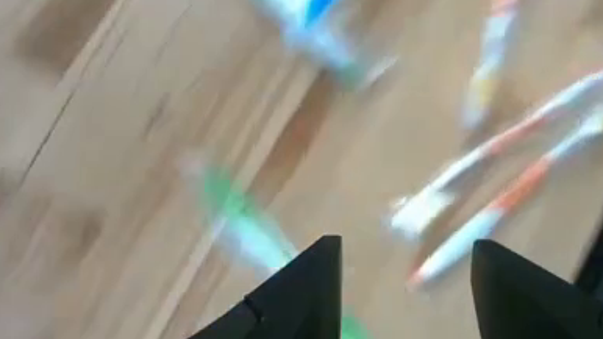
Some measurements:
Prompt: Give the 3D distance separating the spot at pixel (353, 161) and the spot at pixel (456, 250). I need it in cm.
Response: Approximately 8.3 centimetres.

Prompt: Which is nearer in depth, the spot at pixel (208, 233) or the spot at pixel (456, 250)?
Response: Looks like the spot at pixel (208, 233).

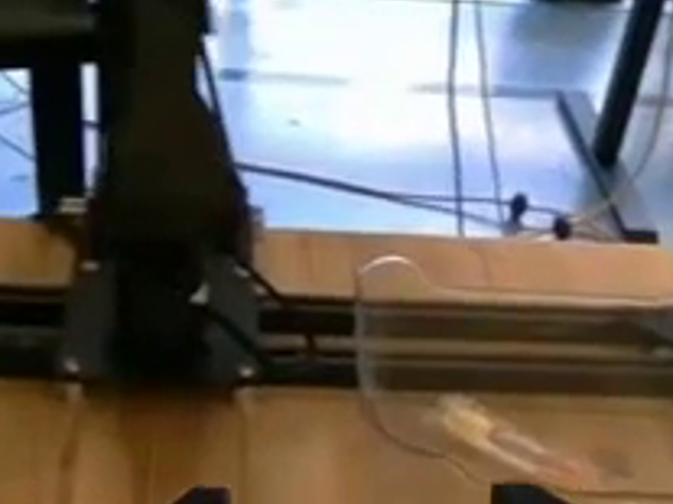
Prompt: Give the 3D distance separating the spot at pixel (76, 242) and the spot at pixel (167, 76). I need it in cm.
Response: Approximately 22.7 centimetres.

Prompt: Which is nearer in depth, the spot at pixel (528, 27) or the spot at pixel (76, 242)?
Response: Looks like the spot at pixel (76, 242).

